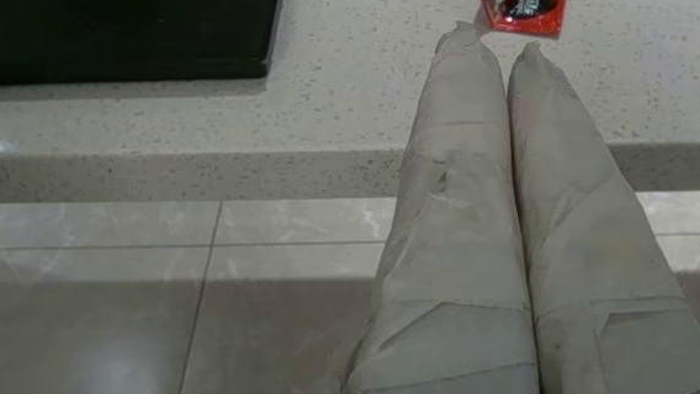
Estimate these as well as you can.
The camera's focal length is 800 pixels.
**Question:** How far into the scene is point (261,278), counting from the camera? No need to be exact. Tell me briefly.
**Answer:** Point (261,278) sits 149 cm from the camera.

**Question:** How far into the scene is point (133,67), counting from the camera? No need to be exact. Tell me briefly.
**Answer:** Point (133,67) sits 45 cm from the camera.

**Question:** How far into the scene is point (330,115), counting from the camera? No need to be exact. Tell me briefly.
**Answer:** Point (330,115) sits 42 cm from the camera.

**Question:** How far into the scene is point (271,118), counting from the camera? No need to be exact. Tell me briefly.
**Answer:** Point (271,118) sits 43 cm from the camera.

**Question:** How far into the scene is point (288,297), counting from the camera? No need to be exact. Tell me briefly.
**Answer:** Point (288,297) sits 146 cm from the camera.

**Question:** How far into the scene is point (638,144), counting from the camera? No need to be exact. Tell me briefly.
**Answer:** Point (638,144) sits 39 cm from the camera.

